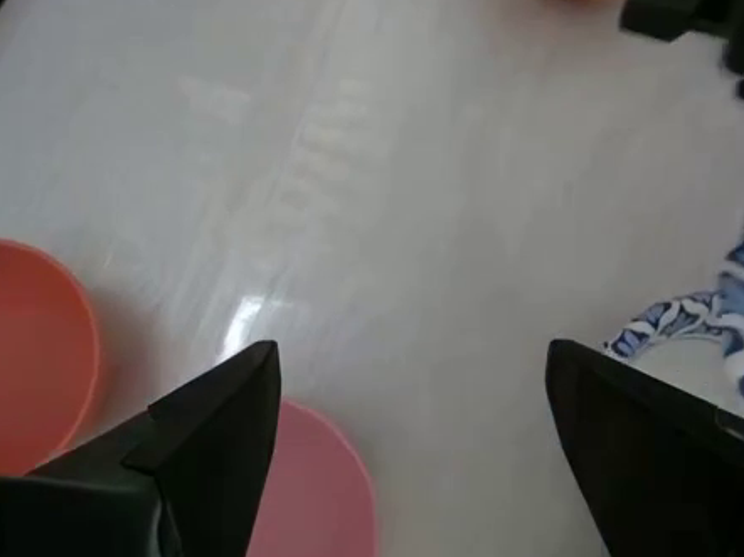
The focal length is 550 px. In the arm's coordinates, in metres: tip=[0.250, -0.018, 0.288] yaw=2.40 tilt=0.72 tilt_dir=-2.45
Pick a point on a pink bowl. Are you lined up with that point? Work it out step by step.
Pink bowl: pixel (324, 487)
Where the gripper would land if lowered straight down: (338, 444)
Offset right in the image: about -0.007 m
Offset up in the image: about -0.024 m
Image right, in the arm's axes = (cos(yaw), sin(yaw)) = (cos(2.40), sin(2.40)) = (-0.737, 0.675)
Image up, in the arm's axes = (-sin(yaw), cos(yaw)) = (-0.675, -0.737)
Move = offset right * image right + offset up * image up = -0.007 * (-0.737, 0.675) + (-0.024) * (-0.675, -0.737) = (0.021, 0.013) m
Goal = tip + move = (0.250, -0.018) + (0.021, 0.013) = (0.271, -0.005) m
Length of the move = sqrt(0.021^2 + 0.013^2) = 0.025 m
Lined up (within 0.02 m)? 0.025 >= 0.02, so no
